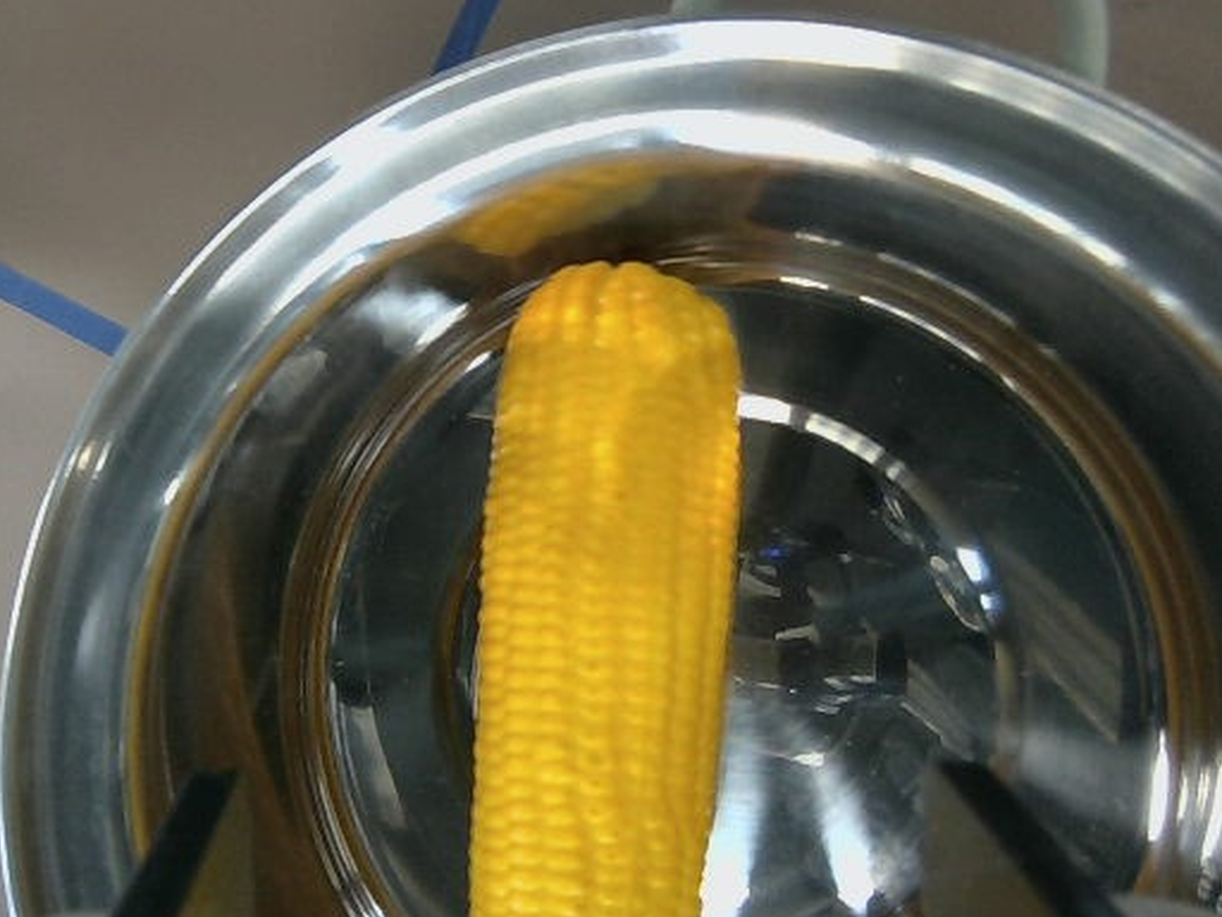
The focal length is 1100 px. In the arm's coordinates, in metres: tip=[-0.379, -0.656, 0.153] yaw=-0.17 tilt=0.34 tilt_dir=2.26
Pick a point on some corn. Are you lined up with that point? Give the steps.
Corn: pixel (614, 474)
Going straight down, the gripper lands at: (627, 724)
Offset right in the image ≈ -0.001 m
Offset up in the image ≈ 0.048 m
Image right, in the arm's axes = (cos(yaw), sin(yaw)) = (cos(-0.17), sin(-0.17)) = (0.986, -0.169)
Image up, in the arm's axes = (-sin(yaw), cos(yaw)) = (0.169, 0.986)
Move = offset right × image right + offset up × image up = -0.001 × (0.986, -0.169) + 0.048 × (0.169, 0.986) = (0.007, 0.047) m
Target = tip + move = (-0.379, -0.656) + (0.007, 0.047) = (-0.372, -0.609) m
Distance to move = √(0.007² + 0.047²) = 0.048 m
Lined up (within 0.02 m)? 0.048 ≥ 0.02, so no
